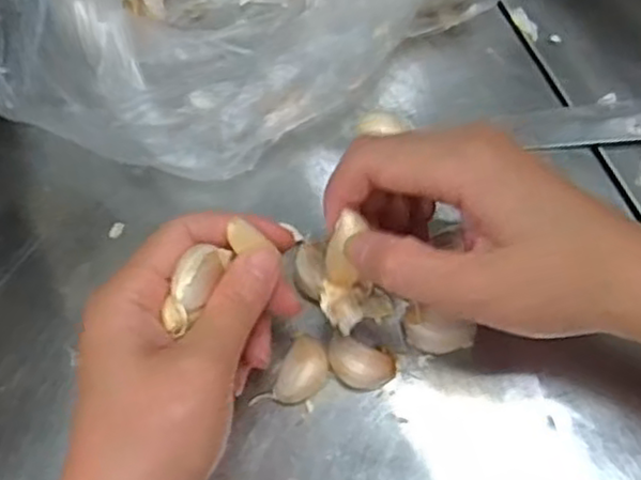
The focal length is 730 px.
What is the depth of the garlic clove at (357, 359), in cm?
33.4
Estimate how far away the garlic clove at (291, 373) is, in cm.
33.3
